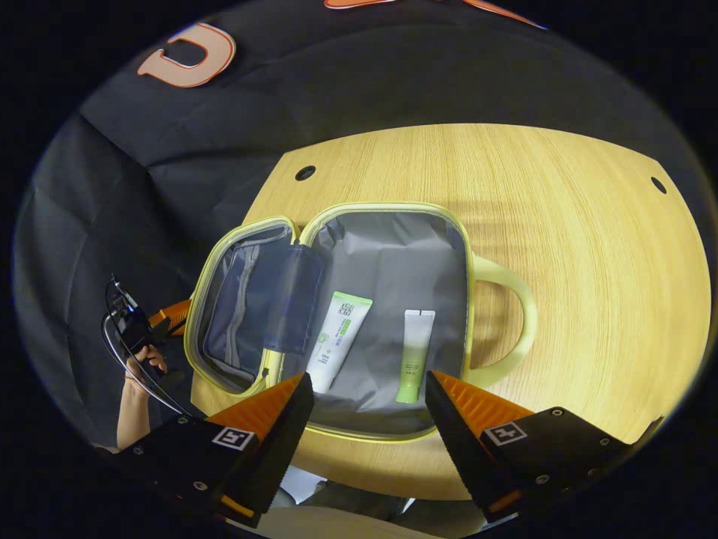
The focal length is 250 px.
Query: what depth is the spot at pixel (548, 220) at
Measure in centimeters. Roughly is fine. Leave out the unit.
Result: 28
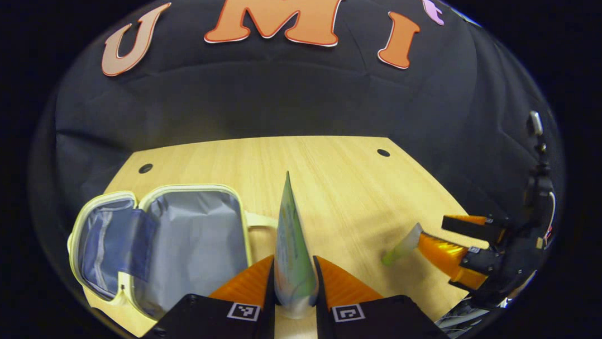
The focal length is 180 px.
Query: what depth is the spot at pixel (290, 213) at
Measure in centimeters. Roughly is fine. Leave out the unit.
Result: 12
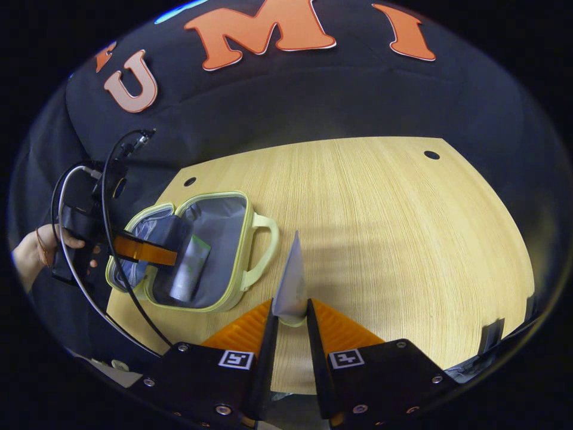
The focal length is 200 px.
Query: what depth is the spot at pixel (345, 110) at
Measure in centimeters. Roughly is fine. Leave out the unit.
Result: 50
